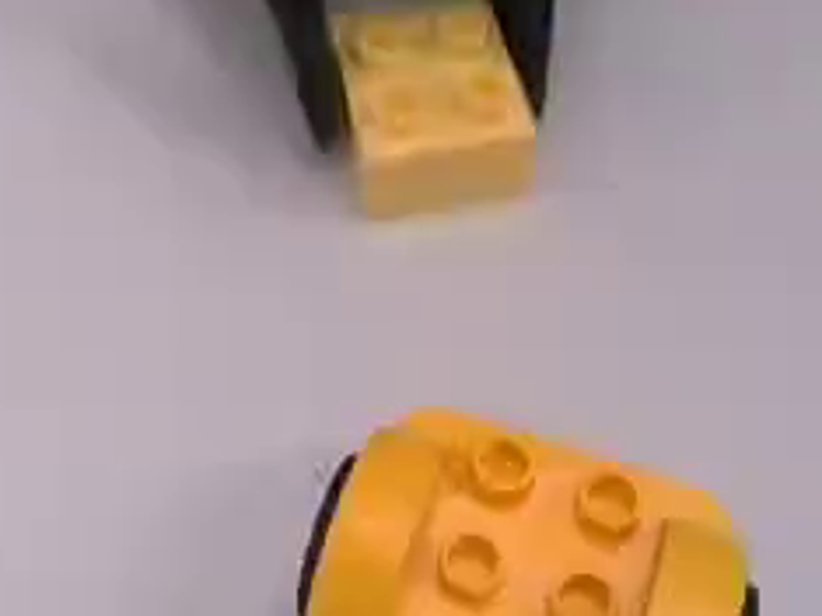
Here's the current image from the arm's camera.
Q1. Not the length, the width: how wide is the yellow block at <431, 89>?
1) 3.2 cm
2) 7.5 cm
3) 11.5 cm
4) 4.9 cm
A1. 1)

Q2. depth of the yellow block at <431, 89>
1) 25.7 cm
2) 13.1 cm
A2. 1)

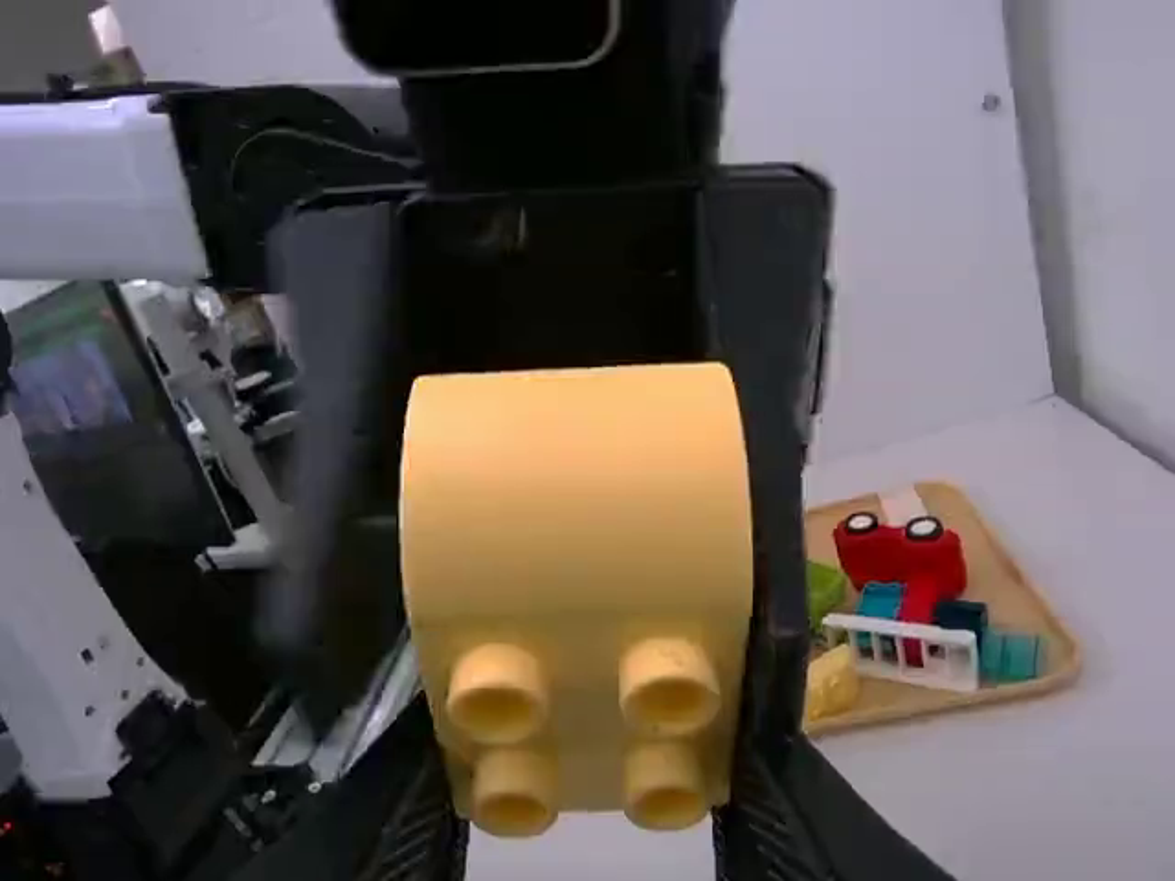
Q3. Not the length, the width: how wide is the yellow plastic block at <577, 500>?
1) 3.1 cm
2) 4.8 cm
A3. 1)

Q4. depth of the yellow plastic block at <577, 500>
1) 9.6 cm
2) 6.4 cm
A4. 2)

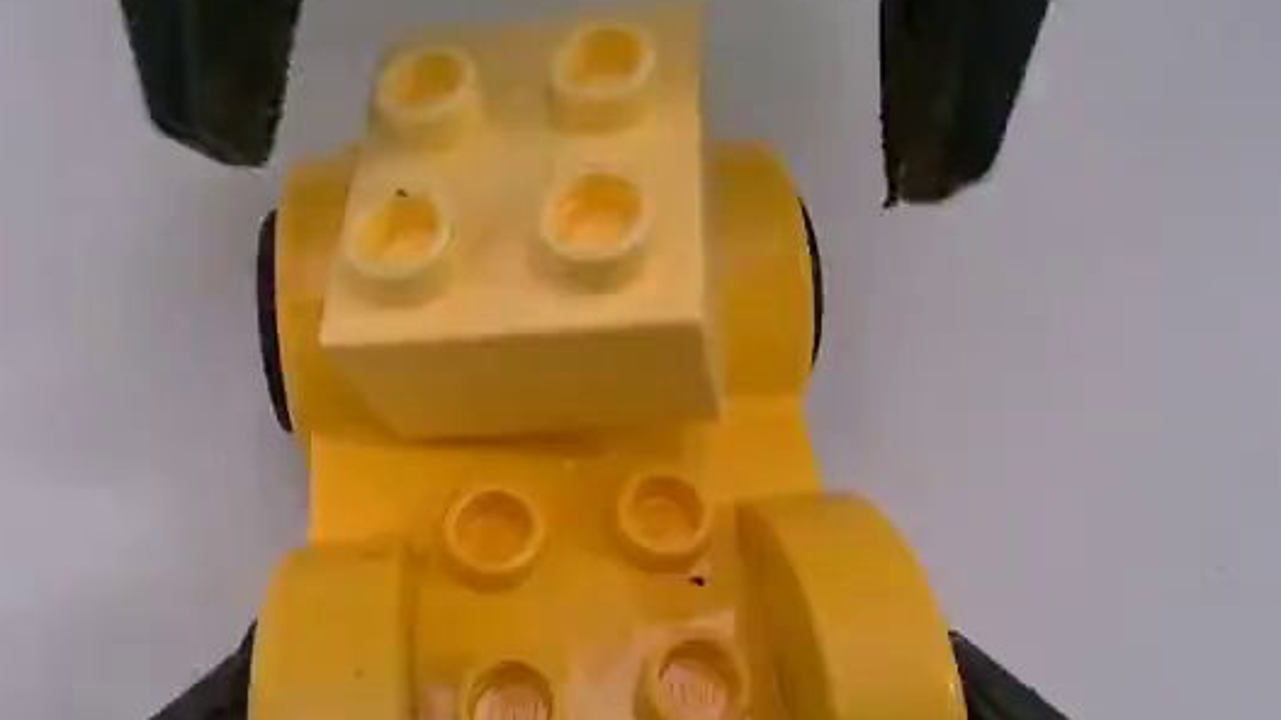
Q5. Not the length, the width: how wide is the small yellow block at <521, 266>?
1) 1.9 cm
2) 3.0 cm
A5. 2)

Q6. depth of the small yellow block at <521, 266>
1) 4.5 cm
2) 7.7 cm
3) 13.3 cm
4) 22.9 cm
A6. 2)

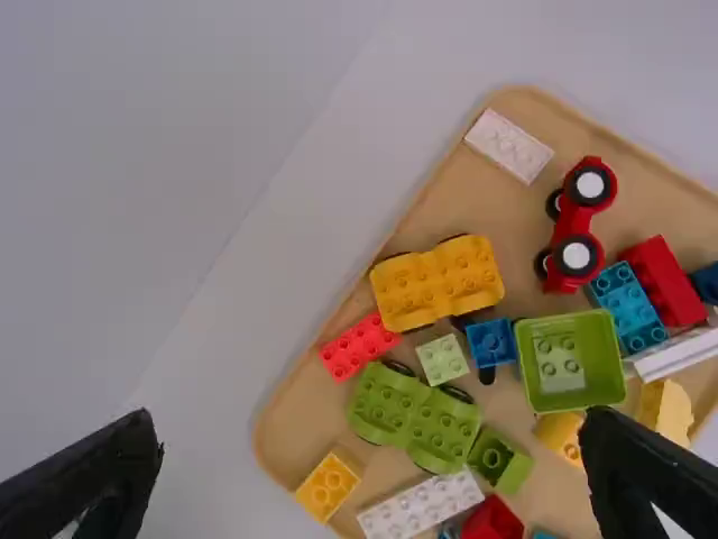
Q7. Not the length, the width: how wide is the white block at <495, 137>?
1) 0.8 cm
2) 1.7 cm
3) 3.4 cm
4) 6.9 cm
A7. 3)

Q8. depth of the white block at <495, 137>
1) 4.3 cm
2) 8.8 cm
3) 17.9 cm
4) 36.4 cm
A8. 4)

